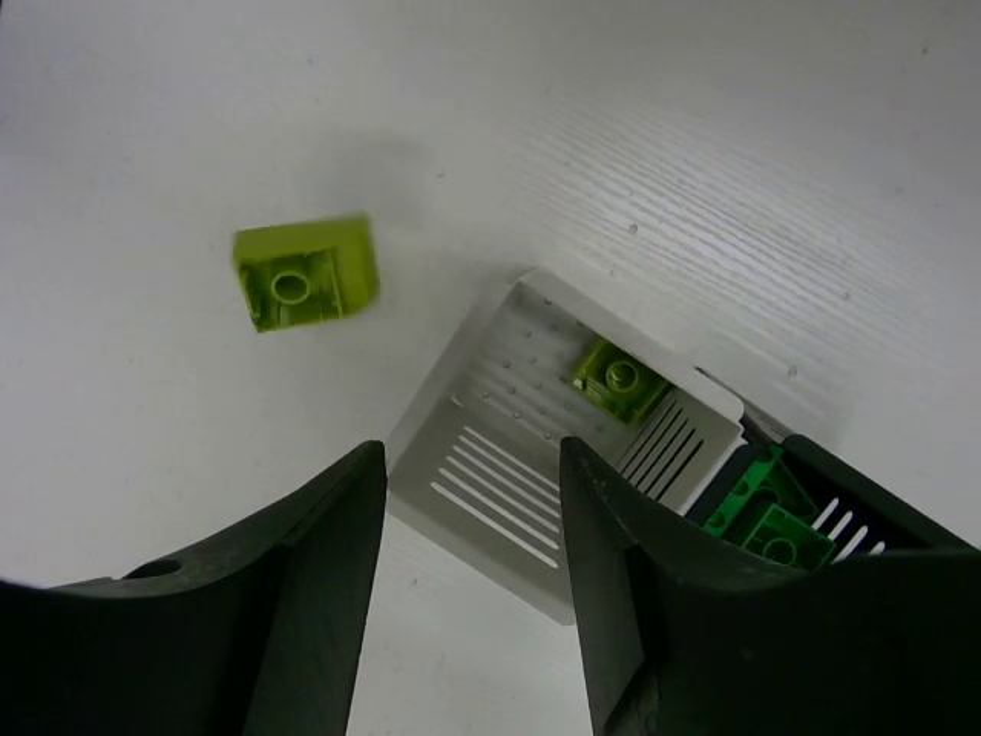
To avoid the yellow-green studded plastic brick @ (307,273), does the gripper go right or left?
Right.
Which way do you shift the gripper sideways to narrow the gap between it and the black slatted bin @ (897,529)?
Right.
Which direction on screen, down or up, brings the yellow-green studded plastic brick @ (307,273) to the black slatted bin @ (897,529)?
Down.
